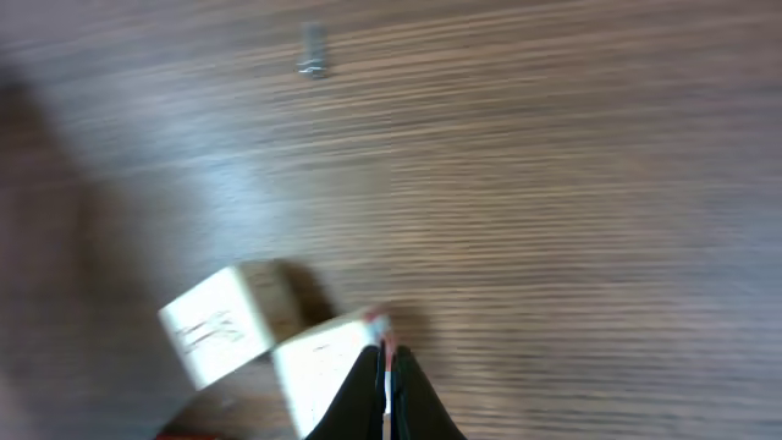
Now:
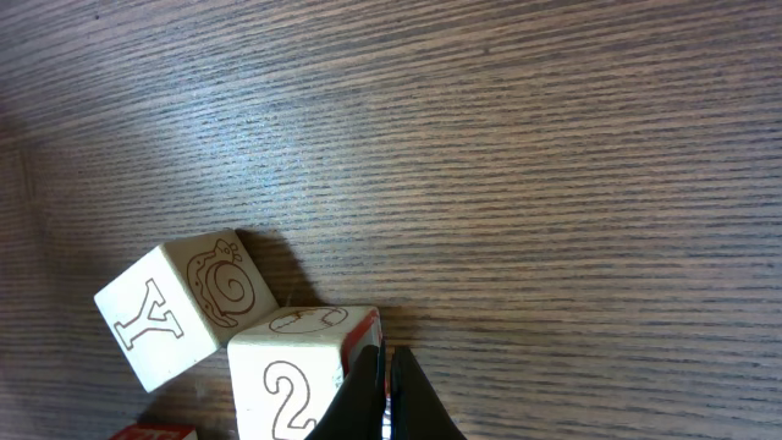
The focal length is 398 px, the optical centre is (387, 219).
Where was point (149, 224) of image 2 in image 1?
[194, 255]
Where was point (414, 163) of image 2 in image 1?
[419, 212]
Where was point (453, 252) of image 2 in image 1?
[447, 279]
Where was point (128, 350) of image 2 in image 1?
[186, 354]
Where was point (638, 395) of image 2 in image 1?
[584, 387]
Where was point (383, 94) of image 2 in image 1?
[395, 162]
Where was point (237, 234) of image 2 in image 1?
[276, 262]
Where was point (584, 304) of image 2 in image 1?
[543, 318]
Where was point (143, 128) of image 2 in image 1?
[198, 178]
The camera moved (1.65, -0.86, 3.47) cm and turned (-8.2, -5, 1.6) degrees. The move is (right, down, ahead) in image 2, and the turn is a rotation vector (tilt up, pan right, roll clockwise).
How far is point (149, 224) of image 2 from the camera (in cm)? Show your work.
Match in image 1: (194, 255)
Lens distortion: small
With the camera's turn undone = (194, 255) rotated by (8.2, 5, -1.6) degrees = (236, 202)
Shift in x = 236 - 149 = 87 px
Pixels from centre = 236 - 387 = -151 px
Depth = (focal length * move right - pixels from centre * move ahead) / shift = (398 * 1.65 - (-151) * 3.47) / 87 = (656.7 - (-523.97)) / 87 = 1180.67 / 87 = 13.6 cm
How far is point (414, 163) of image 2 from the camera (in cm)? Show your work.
Match in image 1: (419, 212)
Lens distortion: small
With the camera's turn undone = (419, 212) rotated by (8.2, 5, -1.6) degrees = (454, 153)
Shift in x = 454 - 414 = 40 px
Pixels from centre = 454 - 387 = 67 px
Depth = (focal length * move right - pixels from centre * move ahead) / shift = (398 * 1.65 - 67 * 3.47) / 40 = (656.7 - 232.49) / 40 = 424.21 / 40 = 10.6 cm
